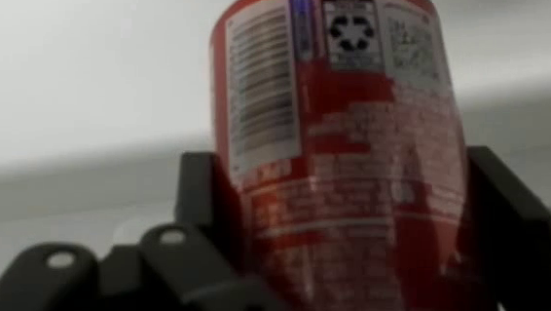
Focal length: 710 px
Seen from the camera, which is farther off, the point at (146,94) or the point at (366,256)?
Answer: the point at (146,94)
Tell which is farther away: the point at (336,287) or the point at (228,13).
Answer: the point at (228,13)
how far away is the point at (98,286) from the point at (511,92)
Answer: 272 mm
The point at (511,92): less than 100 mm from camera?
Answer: no
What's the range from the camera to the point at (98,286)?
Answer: 116 mm
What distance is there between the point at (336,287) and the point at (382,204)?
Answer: 18 mm
